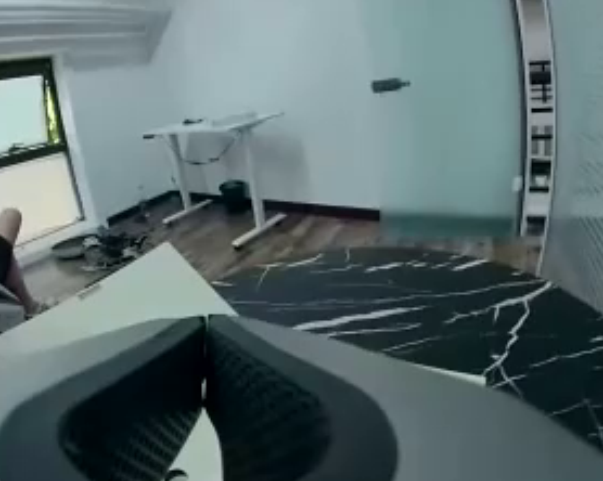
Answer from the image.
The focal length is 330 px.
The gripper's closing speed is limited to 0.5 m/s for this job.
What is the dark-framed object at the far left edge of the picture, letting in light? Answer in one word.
Window

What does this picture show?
A tilted view from behind a dark gripper shows a room with a black marble-patterned surface, a white desk by the far wall, a window on the left and a frosted glass door on the right.

How distant is the table at (432, 304) from the point at (172, 122) (feet)?
10.3

Say the depth of the point at (148, 1). (in feet)
8.0

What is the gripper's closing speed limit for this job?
The gripper's closing speed limit is 0.5 m/s.

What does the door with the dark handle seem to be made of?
It seems to be made of frosted glass.

I need the actual distance from the point at (9, 217) to the point at (148, 1), not the on-screen one. (in feet)
8.8

